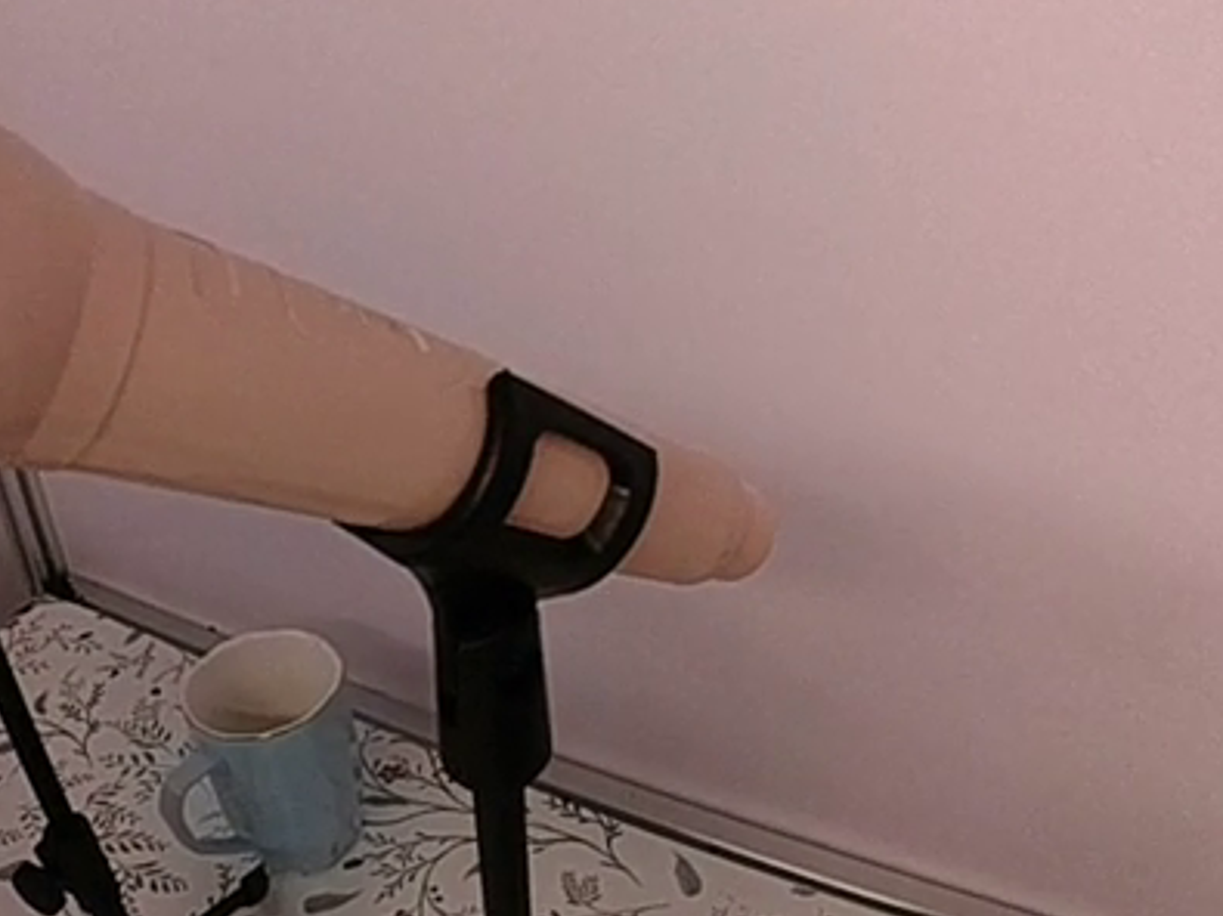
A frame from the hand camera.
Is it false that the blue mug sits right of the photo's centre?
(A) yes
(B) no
A
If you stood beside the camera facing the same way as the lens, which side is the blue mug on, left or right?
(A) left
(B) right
A
